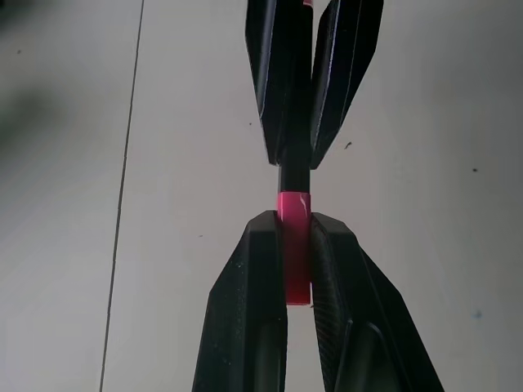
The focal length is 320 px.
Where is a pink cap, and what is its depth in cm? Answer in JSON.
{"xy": [295, 244], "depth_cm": 9.2}
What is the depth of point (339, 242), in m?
0.074
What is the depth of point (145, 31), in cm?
29.7
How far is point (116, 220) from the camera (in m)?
0.228
